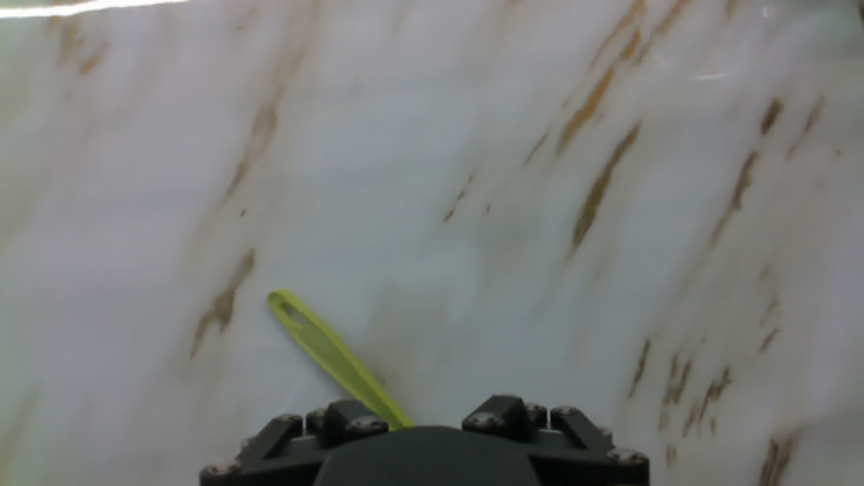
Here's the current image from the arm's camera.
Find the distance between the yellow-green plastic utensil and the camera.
Around 28.1cm.
